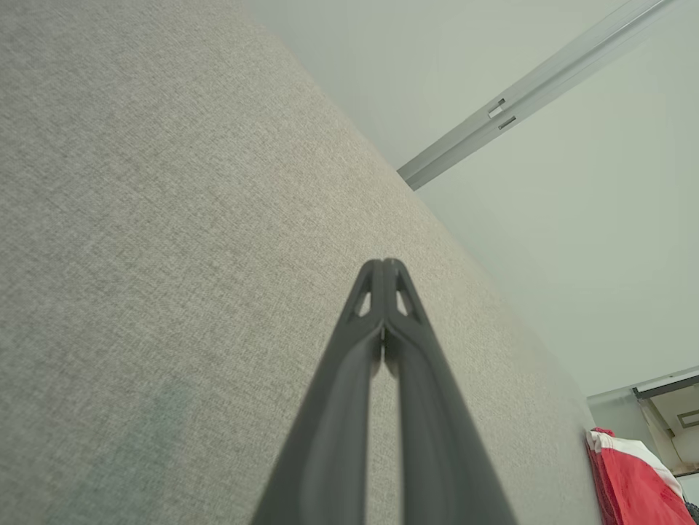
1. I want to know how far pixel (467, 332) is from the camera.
approximately 33.4 centimetres
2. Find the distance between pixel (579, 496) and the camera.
approximately 36.6 centimetres
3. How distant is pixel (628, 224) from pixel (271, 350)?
approximately 84.0 centimetres
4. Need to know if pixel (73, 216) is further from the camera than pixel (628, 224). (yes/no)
no
